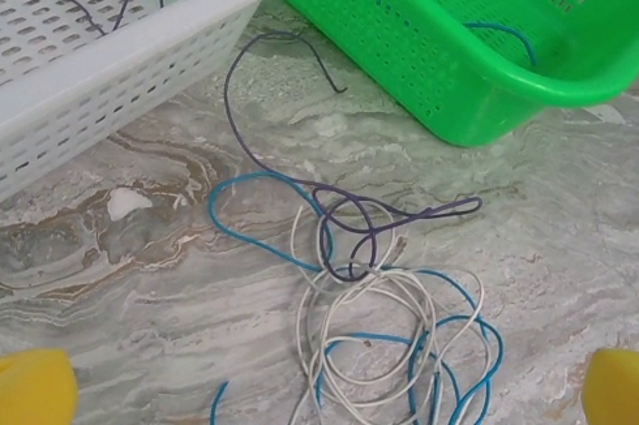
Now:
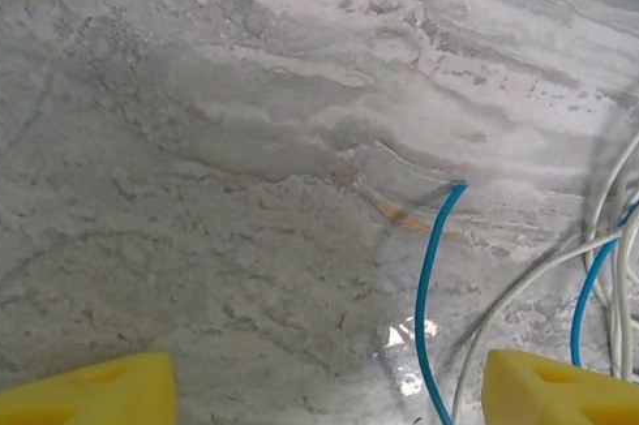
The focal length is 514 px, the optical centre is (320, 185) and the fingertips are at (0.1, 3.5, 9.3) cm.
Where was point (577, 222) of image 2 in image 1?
[289, 373]
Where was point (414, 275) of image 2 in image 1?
out of view
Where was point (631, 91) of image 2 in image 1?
[285, 300]
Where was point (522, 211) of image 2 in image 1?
[252, 385]
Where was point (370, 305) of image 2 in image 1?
out of view
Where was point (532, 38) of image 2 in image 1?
[217, 309]
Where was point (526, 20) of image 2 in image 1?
[210, 304]
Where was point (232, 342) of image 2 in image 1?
out of view
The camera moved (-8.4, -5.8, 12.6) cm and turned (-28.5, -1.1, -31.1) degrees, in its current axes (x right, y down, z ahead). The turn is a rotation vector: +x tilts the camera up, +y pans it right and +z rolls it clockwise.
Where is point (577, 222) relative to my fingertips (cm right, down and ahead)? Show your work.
Same point in image 1: (289, 373)
Lens distortion: small
Corrected for the turn = (289, 373) rotated by (28.5, 1.1, 31.1) degrees = (278, 83)
Shift in x = 278 - 577 = -299 px
Pixels from centre = 278 - 320 = -42 px
Depth = (focal length * move right - pixels from centre * move ahead) / shift = (514 * (-8.4) - (-42) * 12.6) / (-299) = (-4317.6 - (-529.2)) / (-299) = -3788.4 / (-299) = 12.7 cm
Right of the camera = (x - centre x) * depth / focal length = (577 - 320) * 12.7 / 514 = 6.3 cm
Down from the camera = (y - centre y) * depth / focal length = (222 - 185) * 12.7 / 514 = 0.9 cm
From the fingertips = (right, down, depth) - fingertips = (6.3, 0.9, 12.7) - (0.1, 3.5, 9.3) = (6.2, -2.6, 3.4) cm
If I closed now, would that point be between the fingertips? no
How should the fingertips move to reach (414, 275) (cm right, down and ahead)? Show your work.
Same point in image 1: out of view, so can't triangulate
Estimated depth ~ 11.0 cm
Right of the camera = (x - centre x) * depth / focal length = (414 - 320) * 11.0 / 514 = 2.0 cm
Down from the camera = (y - centre y) * depth / focal length = (275 - 185) * 11.0 / 514 = 1.9 cm
From the fingertips = (right, down, depth) - fingertips = (2.0, 1.9, 11.0) - (0.1, 3.5, 9.3) = (1.9, -1.6, 1.7) cm
If I closed now, would that point be between the fingertips? no
